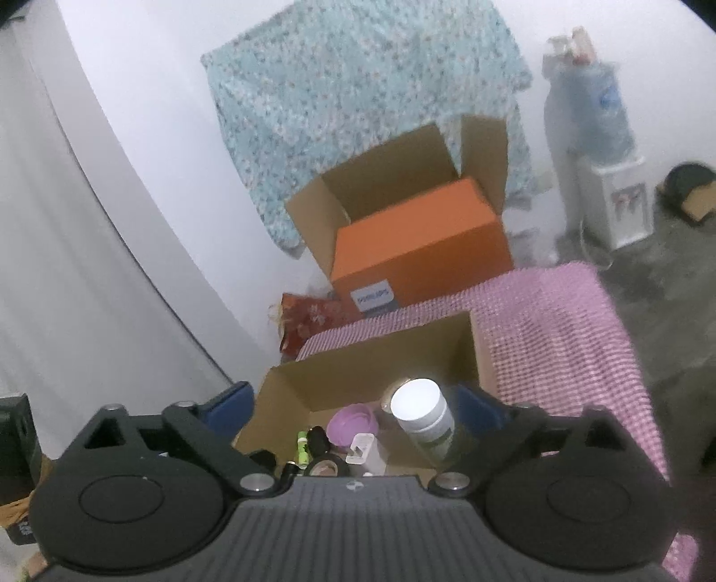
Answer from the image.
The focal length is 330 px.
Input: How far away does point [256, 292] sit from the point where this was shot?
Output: Roughly 51.1 inches from the viewpoint.
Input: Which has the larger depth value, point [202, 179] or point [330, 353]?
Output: Point [202, 179] is more distant.
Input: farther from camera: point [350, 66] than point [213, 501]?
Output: yes
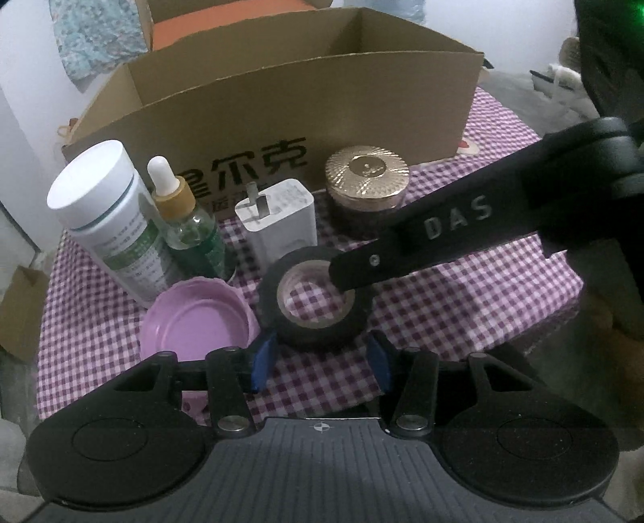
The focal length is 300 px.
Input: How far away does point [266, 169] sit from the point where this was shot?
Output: Roughly 7.8 inches from the viewpoint.
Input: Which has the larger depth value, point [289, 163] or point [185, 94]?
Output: Point [289, 163] is more distant.
